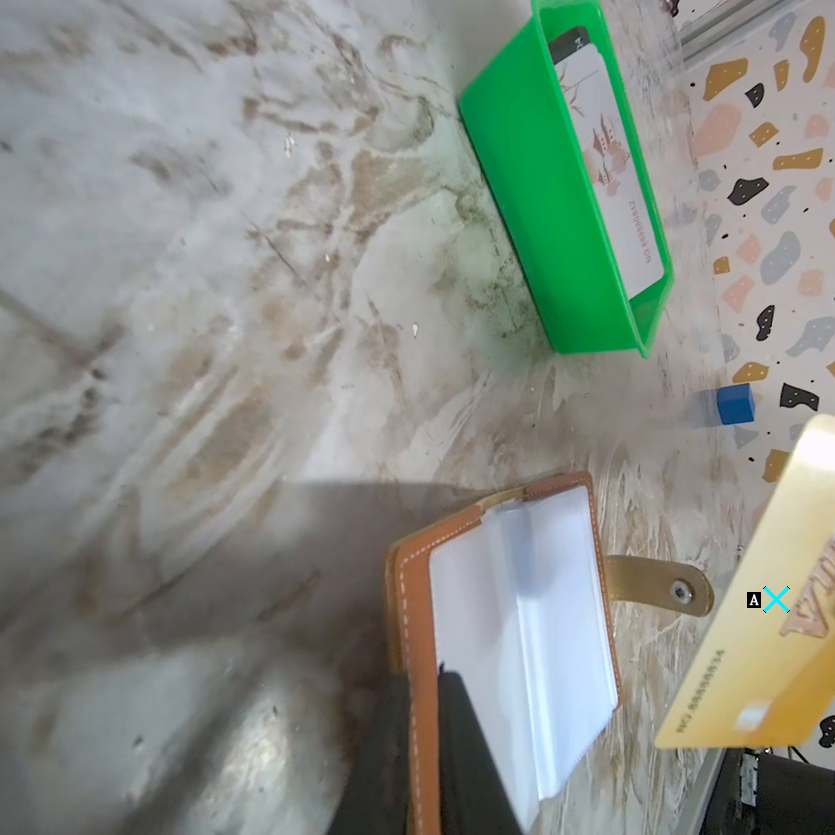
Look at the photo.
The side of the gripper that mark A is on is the right.
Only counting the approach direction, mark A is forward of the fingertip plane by 0.02 meters.
